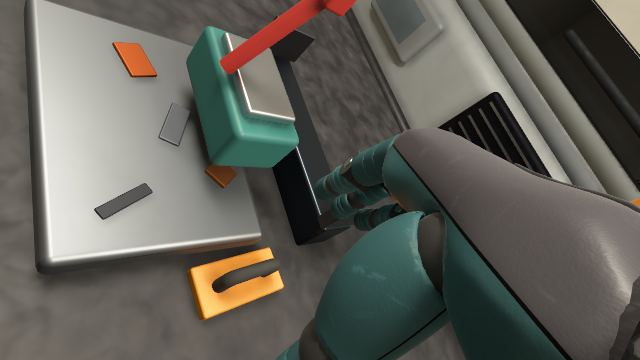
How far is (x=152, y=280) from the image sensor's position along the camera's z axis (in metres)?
0.310

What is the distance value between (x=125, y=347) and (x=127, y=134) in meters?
0.191

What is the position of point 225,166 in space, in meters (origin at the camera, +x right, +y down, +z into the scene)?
(-0.107, -0.015, 0.382)

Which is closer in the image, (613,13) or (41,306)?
(41,306)

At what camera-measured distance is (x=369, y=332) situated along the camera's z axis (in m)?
0.083

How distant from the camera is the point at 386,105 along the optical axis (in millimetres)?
869

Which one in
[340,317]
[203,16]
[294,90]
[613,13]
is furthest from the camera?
[613,13]

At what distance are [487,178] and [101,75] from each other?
383mm

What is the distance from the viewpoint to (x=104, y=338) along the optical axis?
0.876 ft

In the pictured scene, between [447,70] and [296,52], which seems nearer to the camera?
[296,52]

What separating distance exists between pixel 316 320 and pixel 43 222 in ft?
0.850

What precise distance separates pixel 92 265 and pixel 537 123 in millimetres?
2146

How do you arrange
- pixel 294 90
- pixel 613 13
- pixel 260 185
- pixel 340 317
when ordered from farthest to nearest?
pixel 613 13 > pixel 294 90 > pixel 260 185 > pixel 340 317

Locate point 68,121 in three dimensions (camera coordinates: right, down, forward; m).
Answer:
(-0.222, -0.052, 0.297)

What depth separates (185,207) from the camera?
33.2 cm

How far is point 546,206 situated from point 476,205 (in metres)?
0.013

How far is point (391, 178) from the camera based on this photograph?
0.113 metres

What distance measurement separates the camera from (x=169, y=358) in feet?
0.951

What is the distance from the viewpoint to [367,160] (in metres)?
0.151

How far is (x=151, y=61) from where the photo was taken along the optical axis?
390 millimetres

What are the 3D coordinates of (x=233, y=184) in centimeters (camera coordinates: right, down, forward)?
(-9.9, 0.5, 38.5)

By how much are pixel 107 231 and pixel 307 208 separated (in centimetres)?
21.9

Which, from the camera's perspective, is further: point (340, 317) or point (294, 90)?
point (294, 90)
